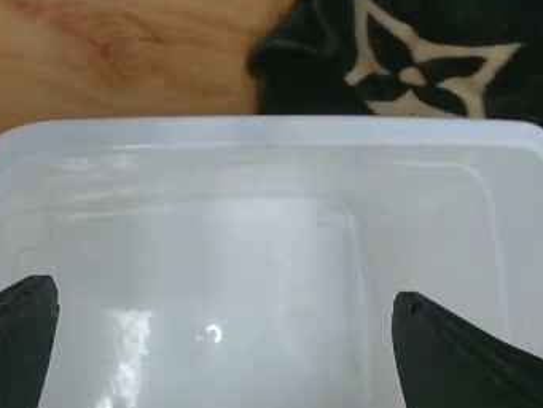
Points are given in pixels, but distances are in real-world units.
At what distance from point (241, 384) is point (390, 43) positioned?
10.53 inches

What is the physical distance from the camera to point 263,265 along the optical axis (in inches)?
18.09

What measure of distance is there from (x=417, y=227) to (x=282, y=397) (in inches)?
6.25

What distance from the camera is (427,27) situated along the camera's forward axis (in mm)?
427

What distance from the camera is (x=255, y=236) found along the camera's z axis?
45.8cm

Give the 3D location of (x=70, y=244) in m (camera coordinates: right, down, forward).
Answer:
(-0.130, 0.026, 0.393)

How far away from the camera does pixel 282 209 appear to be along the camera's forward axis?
0.470 meters

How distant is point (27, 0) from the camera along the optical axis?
39.3 cm

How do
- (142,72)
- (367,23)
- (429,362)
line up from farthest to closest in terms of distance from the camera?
(367,23)
(142,72)
(429,362)

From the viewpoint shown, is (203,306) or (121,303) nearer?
(121,303)

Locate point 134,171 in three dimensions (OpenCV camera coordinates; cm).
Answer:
(-6.1, -1.4, 27.3)

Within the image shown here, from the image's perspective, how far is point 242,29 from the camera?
46.9 cm

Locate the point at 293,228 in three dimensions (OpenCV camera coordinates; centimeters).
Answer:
(1.6, 1.9, 47.4)

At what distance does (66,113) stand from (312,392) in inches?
10.67

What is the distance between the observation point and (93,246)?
400mm

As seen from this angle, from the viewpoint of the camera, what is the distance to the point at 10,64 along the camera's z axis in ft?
1.263

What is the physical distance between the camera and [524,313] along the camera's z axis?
381 millimetres

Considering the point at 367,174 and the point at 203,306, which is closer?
the point at 367,174

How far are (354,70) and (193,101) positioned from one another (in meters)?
0.128

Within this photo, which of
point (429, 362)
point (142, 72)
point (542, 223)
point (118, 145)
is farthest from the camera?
point (142, 72)

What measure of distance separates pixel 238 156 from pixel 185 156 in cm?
3.0

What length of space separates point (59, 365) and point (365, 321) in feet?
0.783

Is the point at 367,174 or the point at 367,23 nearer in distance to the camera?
the point at 367,174
